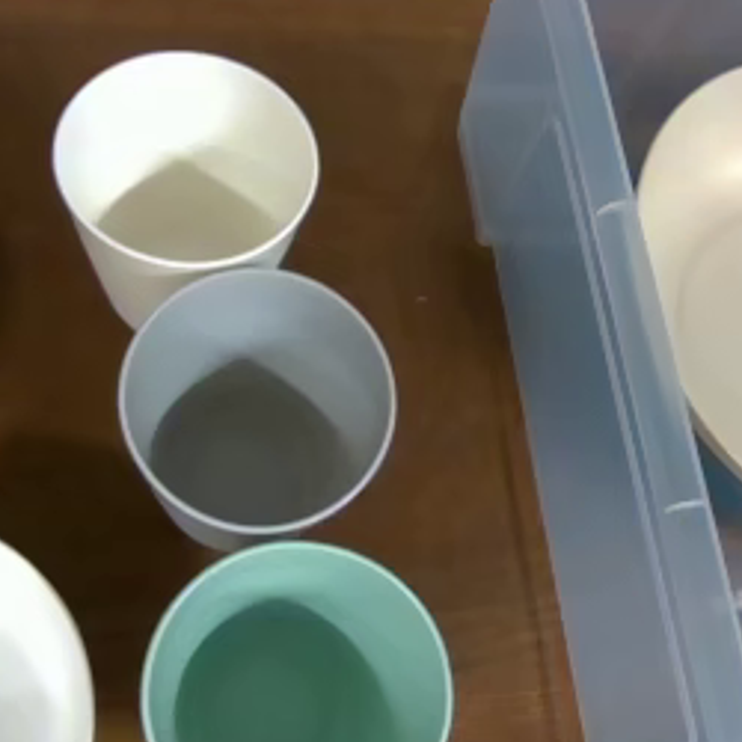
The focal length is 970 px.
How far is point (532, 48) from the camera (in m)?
0.297
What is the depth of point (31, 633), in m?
0.288
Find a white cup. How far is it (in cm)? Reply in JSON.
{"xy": [188, 167], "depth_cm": 34.6}
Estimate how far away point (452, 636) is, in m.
0.340
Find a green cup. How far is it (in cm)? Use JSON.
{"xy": [298, 687], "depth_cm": 31.7}
